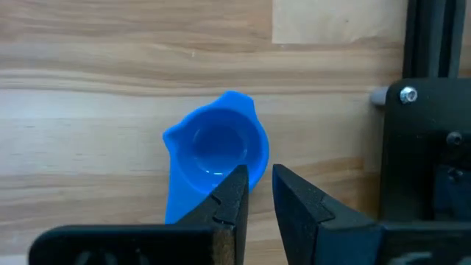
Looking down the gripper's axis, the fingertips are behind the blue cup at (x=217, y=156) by 3.2 cm.
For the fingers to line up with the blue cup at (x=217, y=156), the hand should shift 2.4 cm to the left.
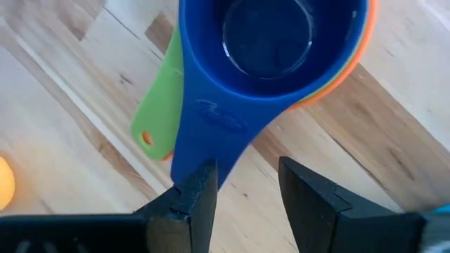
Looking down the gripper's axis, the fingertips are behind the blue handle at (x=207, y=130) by 0.8 cm.
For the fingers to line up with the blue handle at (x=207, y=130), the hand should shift 2.1 cm to the left.
